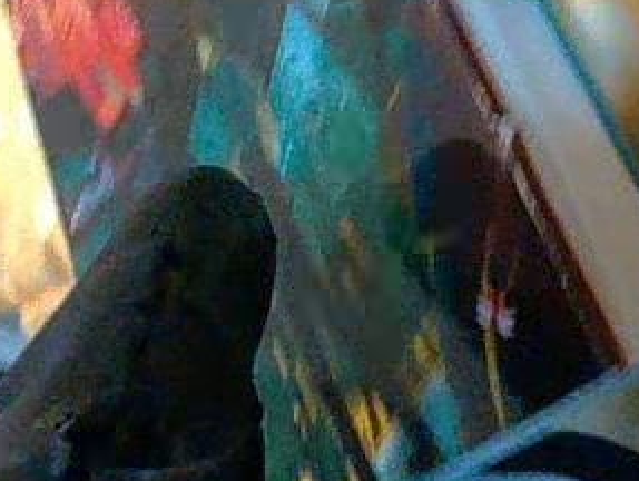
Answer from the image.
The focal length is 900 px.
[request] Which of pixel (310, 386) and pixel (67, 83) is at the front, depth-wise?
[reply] pixel (310, 386)
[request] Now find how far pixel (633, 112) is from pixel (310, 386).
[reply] 6.0 centimeters
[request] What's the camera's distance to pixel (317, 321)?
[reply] 12.3 centimeters
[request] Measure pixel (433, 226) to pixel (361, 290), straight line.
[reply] 1.9 centimeters
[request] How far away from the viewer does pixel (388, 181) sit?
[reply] 10.2 centimeters
